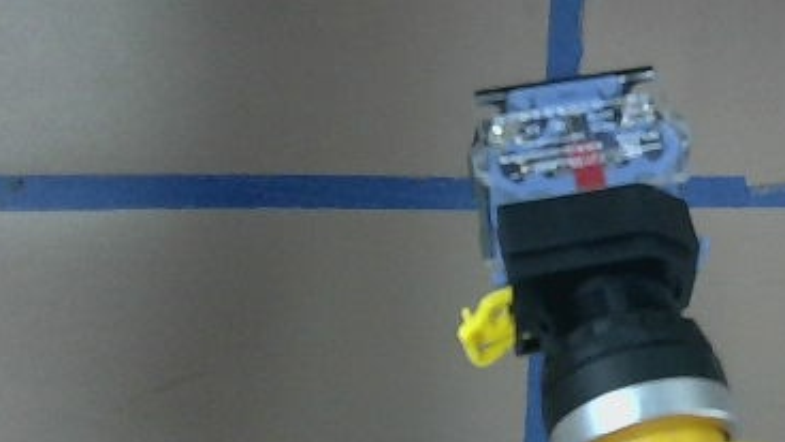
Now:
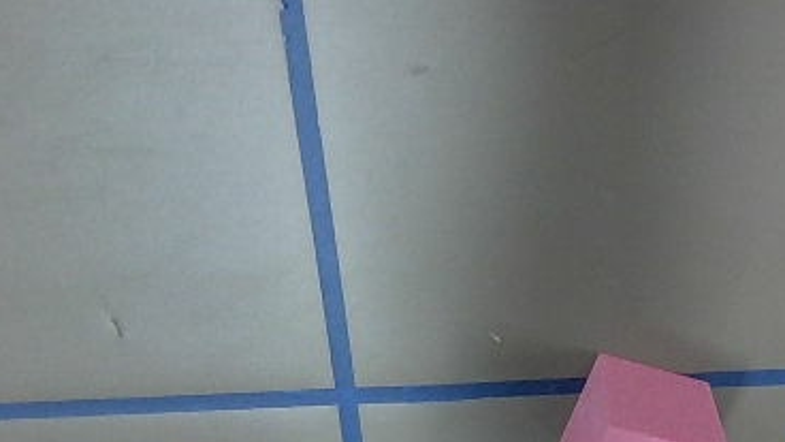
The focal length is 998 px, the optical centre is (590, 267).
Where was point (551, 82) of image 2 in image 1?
[90, 439]
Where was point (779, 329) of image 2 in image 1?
out of view
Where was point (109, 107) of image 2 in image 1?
out of view
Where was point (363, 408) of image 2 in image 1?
out of view
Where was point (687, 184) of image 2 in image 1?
out of view
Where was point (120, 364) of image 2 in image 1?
out of view
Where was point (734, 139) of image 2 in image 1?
out of view
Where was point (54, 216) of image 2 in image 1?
out of view
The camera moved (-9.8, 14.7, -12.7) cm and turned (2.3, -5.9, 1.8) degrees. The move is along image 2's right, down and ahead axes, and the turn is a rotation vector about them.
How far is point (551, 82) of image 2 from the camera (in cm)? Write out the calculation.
Same point in image 1: (90, 439)
Lens distortion: small
Corrected for the turn = (90, 439) rotated by (-2.3, 5.9, -1.8) degrees = (215, 486)
Shift in y = 486 - 82 = 404 px
Pixels from centre = 486 - 267 = 219 px
Depth = (focal length * move down - pixels from centre * move ahead) / shift = (998 * 14.7 - 219 * (-12.7)) / 404 = (14670.6 - (-2781.3)) / 404 = 17451.9 / 404 = 43.2 cm
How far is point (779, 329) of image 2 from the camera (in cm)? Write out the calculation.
Same point in image 1: out of view, so can't triangulate
Depth by eye: about 49.6 cm
